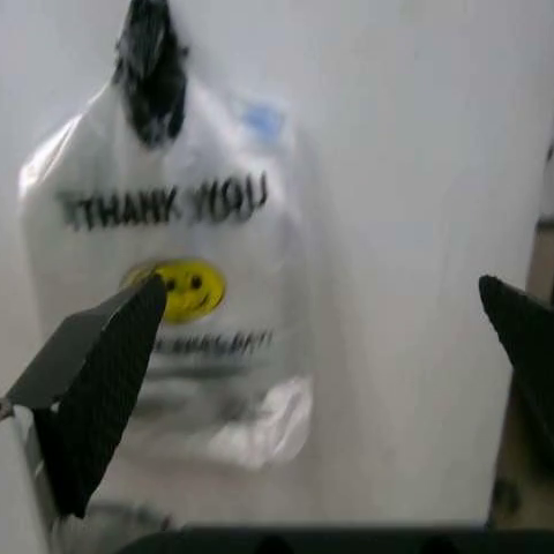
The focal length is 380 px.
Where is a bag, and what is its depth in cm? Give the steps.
Location: (171, 181)
Endpoints: (26, 241), (303, 229)
Size in the image = sqrt((303 - 26)^2 + (241 - 229)^2) = 277 px
Actual size: about 34.3 cm
Distance = focal length * actual size / size in the image = 380 * 34.3 / 277 = 47.1 cm
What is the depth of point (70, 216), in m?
0.462
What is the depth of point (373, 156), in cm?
47.8
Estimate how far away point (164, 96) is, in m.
0.431
